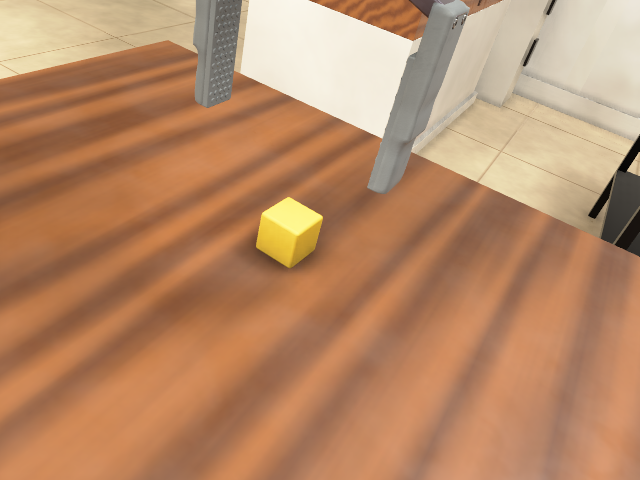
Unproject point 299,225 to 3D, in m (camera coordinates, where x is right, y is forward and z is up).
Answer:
(-0.012, 0.313, 0.009)

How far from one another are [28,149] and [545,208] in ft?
6.819

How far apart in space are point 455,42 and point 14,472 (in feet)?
0.819

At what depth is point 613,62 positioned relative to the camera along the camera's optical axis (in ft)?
9.388

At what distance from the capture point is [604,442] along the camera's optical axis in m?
0.271

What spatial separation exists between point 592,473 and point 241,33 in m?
3.048

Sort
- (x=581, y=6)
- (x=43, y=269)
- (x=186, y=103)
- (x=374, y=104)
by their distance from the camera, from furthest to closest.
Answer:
(x=581, y=6) → (x=374, y=104) → (x=186, y=103) → (x=43, y=269)

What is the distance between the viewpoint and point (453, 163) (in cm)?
226.5

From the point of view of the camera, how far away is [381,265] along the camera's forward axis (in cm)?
34.5

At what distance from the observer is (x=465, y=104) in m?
2.710

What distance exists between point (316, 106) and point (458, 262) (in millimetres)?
1578

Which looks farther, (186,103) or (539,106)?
(539,106)

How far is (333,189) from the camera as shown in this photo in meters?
0.405

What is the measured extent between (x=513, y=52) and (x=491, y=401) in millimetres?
2852

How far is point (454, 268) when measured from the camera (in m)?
0.360

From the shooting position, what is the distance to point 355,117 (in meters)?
1.807

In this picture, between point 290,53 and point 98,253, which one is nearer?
point 98,253

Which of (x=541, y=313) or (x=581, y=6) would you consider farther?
(x=581, y=6)

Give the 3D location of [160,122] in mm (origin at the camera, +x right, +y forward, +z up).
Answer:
(-128, 429, 95)

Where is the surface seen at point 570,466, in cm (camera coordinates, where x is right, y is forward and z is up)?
(12.0, 25.6, -10.9)

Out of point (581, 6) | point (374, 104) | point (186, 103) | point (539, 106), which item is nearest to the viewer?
point (186, 103)

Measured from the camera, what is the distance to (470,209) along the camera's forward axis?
16.77 inches

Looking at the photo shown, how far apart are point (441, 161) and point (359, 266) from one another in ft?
6.586
